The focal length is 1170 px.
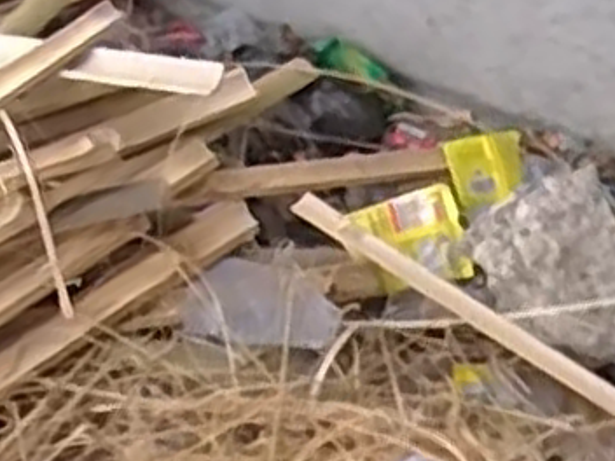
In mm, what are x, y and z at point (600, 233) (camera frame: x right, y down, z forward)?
(278, 2, 1111)

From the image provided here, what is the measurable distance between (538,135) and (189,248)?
0.404 metres

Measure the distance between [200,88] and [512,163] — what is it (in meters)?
0.355

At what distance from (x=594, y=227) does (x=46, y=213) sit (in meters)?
0.511

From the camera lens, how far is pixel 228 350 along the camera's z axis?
106.7 centimetres

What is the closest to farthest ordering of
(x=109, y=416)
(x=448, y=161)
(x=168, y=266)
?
1. (x=109, y=416)
2. (x=168, y=266)
3. (x=448, y=161)

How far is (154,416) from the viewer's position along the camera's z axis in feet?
3.216

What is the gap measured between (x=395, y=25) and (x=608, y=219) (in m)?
0.309

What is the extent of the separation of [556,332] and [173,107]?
0.425 m

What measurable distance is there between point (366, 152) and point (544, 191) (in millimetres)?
217

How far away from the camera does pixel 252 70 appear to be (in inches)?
51.28

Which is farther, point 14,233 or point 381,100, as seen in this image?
point 381,100

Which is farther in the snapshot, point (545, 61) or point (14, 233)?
point (545, 61)

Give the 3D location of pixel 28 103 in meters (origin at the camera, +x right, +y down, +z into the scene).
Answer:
(-0.267, -0.121, 1.109)

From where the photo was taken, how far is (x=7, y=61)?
1092mm

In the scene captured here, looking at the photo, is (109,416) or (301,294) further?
(301,294)

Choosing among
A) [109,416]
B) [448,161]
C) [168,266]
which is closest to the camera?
[109,416]

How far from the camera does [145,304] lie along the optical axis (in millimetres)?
1075

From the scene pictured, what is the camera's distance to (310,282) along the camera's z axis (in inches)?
44.10

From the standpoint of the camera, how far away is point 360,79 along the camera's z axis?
4.197ft

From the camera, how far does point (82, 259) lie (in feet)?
3.403

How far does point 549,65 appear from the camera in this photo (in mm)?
1195

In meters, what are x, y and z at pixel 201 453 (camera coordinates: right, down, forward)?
(-0.087, 0.183, 0.965)
